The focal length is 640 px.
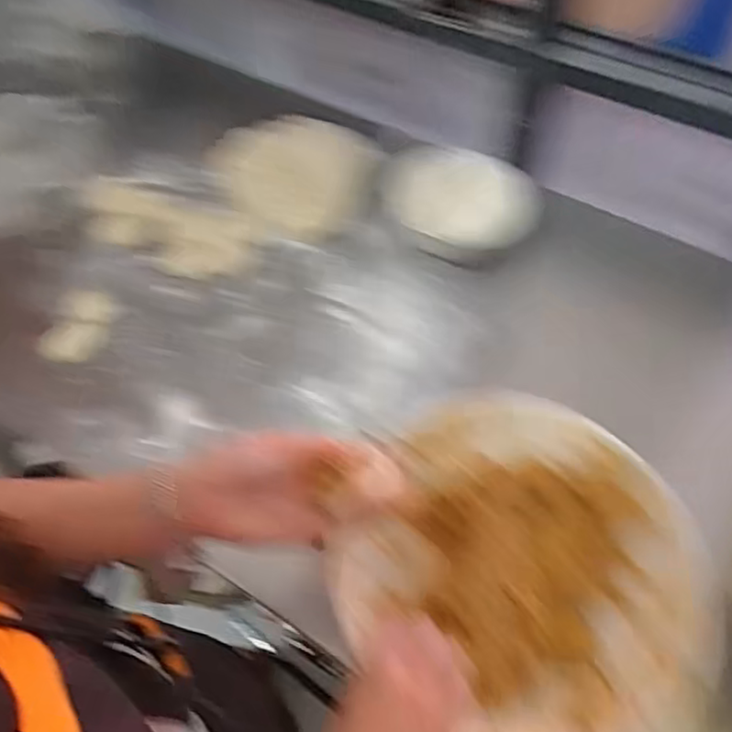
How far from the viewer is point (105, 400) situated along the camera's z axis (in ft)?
2.207

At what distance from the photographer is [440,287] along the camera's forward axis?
73.7cm

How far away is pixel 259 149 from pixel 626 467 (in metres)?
0.572

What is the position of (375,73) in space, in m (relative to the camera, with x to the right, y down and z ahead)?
(0.013, -0.398, 0.868)

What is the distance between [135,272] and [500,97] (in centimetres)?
49.3

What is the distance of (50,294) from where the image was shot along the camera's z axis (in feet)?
2.407

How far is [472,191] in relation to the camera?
0.712 metres

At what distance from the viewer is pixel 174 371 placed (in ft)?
2.274

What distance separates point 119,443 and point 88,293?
0.657ft

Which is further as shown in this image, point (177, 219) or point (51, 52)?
point (51, 52)

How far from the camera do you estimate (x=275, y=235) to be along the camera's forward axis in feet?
2.562

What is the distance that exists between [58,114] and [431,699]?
87.9 centimetres

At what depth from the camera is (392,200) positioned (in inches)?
28.93

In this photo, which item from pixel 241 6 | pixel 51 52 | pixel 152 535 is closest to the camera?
pixel 152 535

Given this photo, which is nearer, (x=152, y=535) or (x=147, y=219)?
(x=152, y=535)

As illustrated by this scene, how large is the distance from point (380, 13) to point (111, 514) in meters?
0.667

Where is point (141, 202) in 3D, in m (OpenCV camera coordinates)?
(-0.284, -0.207, 0.807)

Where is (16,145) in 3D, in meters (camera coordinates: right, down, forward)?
(-0.463, -0.292, 0.843)

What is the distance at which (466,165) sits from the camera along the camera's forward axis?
2.333ft

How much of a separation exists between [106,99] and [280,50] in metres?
0.262

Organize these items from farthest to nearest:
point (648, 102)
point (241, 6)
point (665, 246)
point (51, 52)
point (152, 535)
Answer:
1. point (51, 52)
2. point (241, 6)
3. point (665, 246)
4. point (648, 102)
5. point (152, 535)

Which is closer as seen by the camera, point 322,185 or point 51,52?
point 322,185

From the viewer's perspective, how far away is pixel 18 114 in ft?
2.860
